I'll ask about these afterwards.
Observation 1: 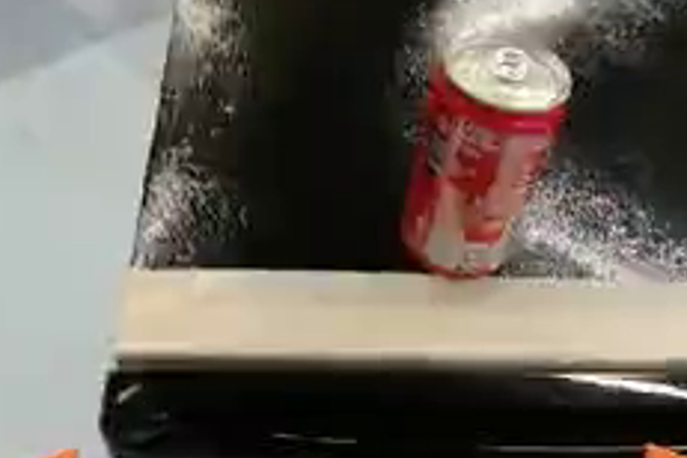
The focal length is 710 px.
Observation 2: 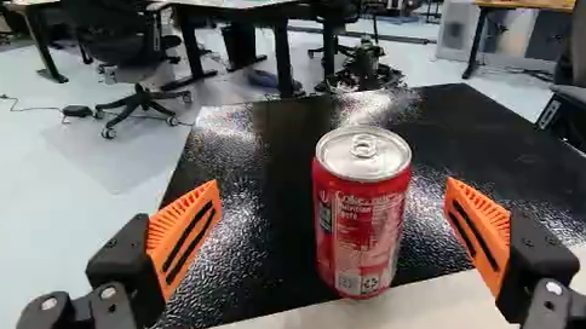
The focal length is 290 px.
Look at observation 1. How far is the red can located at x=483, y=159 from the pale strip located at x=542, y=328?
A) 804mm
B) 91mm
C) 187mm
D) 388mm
B
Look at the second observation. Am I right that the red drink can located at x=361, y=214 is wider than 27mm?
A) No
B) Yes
B
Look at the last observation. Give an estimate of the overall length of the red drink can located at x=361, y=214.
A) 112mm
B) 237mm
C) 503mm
A
